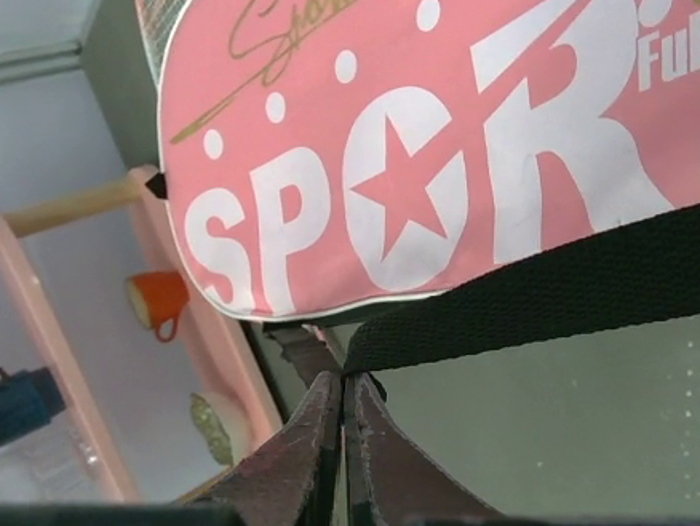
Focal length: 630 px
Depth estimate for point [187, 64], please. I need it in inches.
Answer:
18.1 inches
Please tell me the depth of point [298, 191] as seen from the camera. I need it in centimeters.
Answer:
40.6 centimeters
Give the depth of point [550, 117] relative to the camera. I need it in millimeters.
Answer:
265 millimeters
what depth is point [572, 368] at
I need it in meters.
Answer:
0.348 meters
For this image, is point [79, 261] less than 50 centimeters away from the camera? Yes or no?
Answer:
no
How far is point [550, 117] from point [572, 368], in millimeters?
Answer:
152 millimeters
